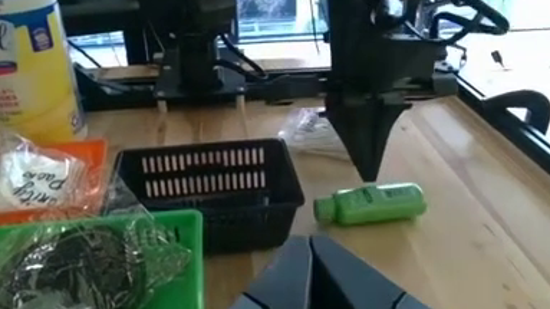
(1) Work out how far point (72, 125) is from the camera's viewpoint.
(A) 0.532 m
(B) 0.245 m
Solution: (A) 0.532 m
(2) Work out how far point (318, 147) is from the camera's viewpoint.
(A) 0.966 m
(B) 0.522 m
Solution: (B) 0.522 m
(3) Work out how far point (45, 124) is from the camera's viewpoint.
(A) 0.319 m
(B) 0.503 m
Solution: (B) 0.503 m
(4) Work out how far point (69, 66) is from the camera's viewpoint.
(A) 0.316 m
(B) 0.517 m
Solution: (B) 0.517 m
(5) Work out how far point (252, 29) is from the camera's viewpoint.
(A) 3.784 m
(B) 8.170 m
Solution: (A) 3.784 m
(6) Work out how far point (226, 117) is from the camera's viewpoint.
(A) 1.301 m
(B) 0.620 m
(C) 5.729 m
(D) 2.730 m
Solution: (B) 0.620 m
